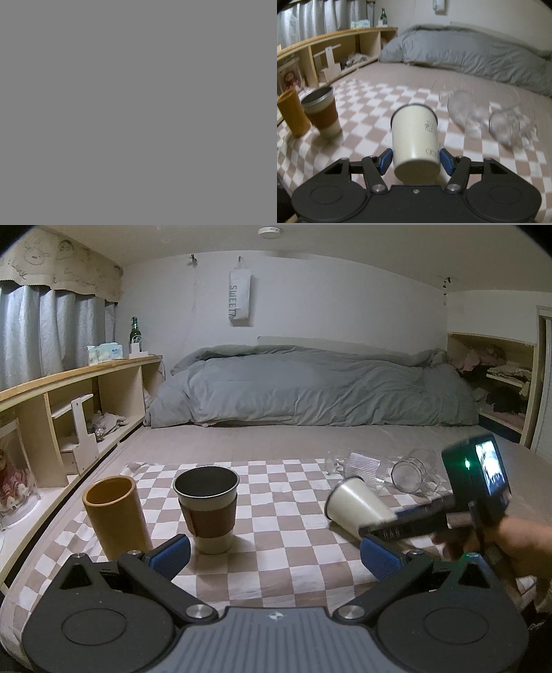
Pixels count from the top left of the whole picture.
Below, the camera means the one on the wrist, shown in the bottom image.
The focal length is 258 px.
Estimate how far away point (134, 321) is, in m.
1.119
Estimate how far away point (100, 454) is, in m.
0.691
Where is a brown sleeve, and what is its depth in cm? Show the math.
Pixel: (211, 523)
Edge pixels: (185, 522), (235, 515)
Size in the image = sqrt((235 - 185)^2 + (522 - 515)^2) = 50 px
True size: about 6.4 cm
Depth = focal length * true size / size in the image = 258 * 6.4 / 50 = 33.0 cm
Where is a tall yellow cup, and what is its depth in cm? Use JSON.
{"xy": [116, 516], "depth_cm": 24.1}
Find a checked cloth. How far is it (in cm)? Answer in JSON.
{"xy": [276, 556], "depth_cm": 34.1}
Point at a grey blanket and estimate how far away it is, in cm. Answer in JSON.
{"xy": [310, 391], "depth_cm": 114.8}
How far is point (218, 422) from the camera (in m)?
1.117
